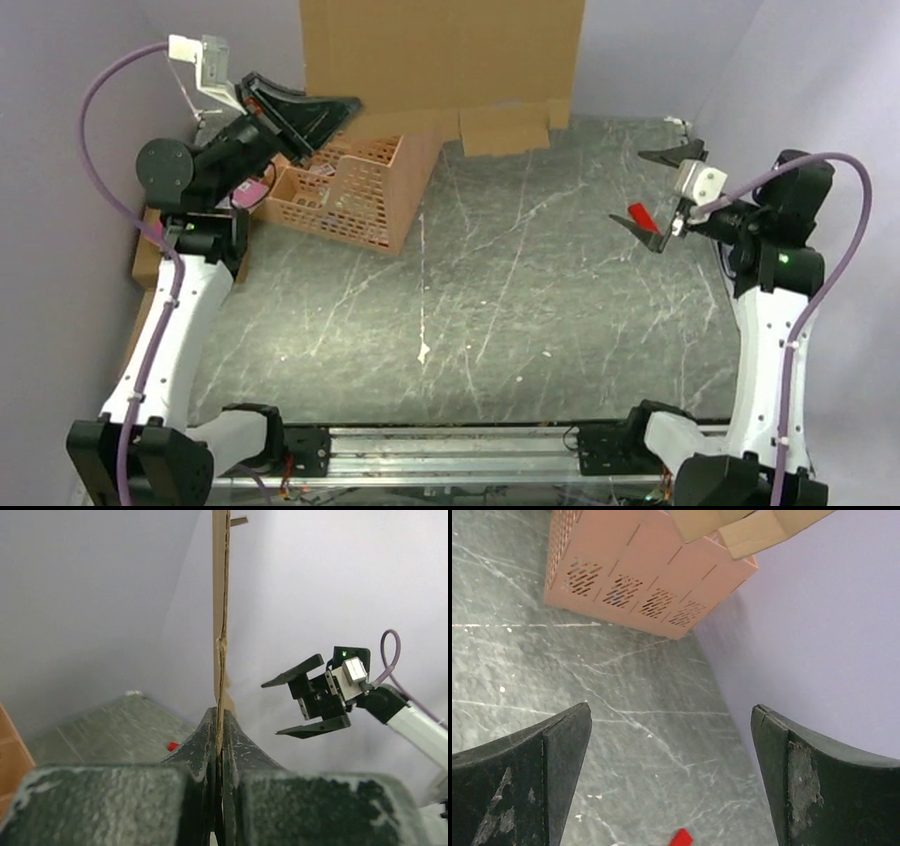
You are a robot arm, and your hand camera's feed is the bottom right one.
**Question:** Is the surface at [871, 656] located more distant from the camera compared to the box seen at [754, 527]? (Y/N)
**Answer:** Y

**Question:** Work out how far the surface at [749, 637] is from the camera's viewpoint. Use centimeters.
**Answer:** ~67.3 cm

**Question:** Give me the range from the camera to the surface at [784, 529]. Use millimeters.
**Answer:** ~180 mm

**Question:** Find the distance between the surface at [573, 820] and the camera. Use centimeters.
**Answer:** ~40.6 cm

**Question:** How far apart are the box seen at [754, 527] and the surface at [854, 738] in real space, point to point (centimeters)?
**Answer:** ~49.5 cm

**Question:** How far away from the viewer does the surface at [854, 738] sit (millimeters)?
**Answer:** ~524 mm

